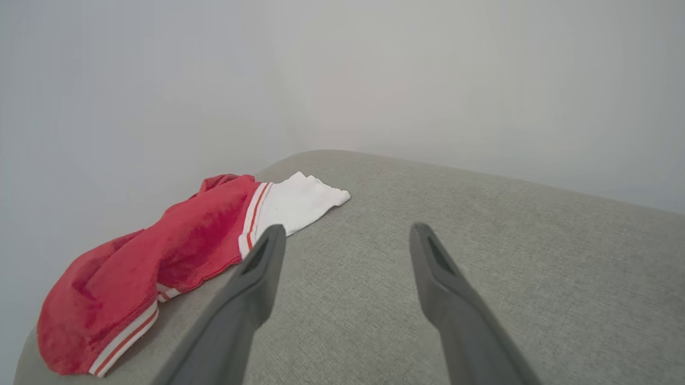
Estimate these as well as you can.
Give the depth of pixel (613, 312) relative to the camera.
about 184 millimetres
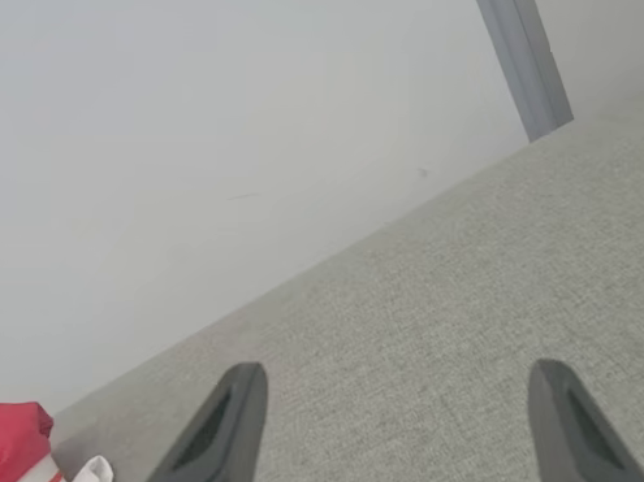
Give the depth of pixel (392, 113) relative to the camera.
about 513 millimetres
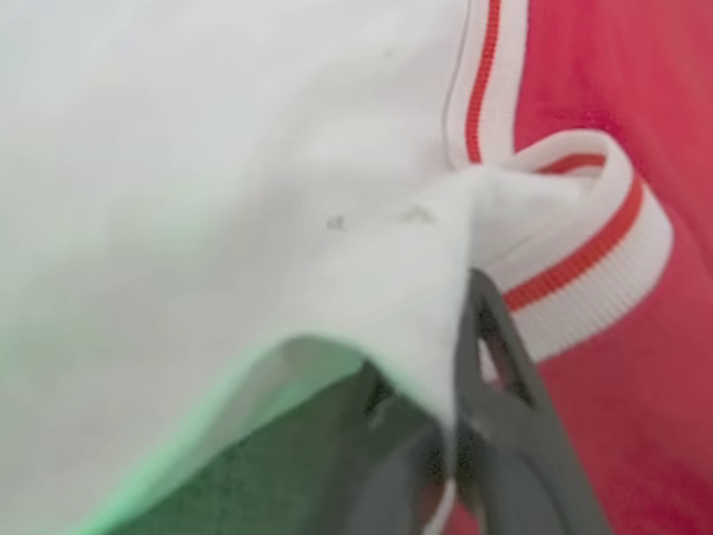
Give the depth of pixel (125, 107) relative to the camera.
about 107 millimetres
